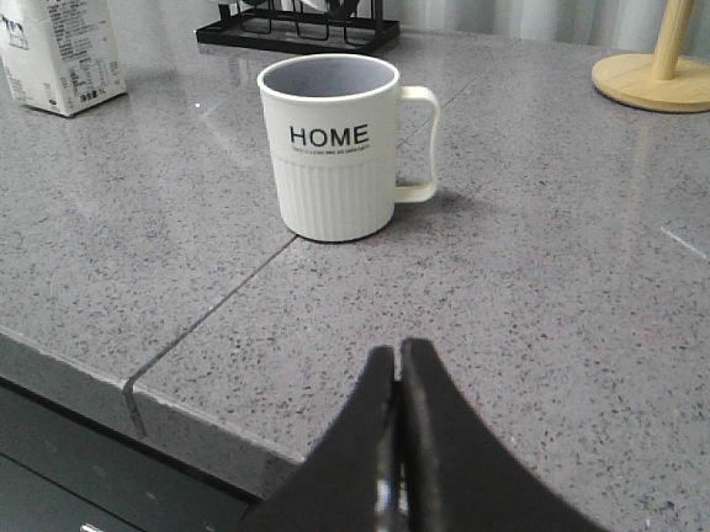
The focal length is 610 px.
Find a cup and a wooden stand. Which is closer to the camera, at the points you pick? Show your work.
Cup: at (329, 104), depth ≈ 32.4 cm
Wooden stand: at (661, 81), depth ≈ 57.8 cm
Depths: 32.4 < 57.8
Answer: cup
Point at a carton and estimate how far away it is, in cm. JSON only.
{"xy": [58, 51], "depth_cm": 52.2}
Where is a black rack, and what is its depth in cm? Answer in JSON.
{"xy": [293, 30], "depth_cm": 77.3}
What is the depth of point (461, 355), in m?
0.30
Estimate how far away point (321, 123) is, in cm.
33.1
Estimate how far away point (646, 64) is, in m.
0.62
